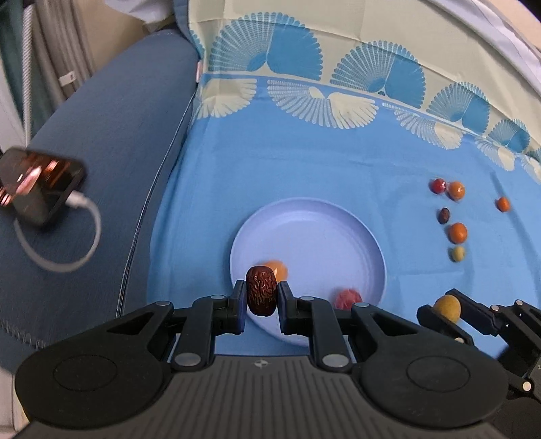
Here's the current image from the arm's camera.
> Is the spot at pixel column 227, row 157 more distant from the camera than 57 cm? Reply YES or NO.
NO
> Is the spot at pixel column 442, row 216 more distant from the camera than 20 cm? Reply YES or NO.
YES
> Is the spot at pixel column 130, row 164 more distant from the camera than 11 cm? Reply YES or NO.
YES
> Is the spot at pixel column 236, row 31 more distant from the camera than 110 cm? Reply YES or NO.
NO
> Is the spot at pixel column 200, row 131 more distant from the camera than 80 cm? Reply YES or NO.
NO
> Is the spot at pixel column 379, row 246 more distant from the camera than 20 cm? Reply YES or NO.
YES
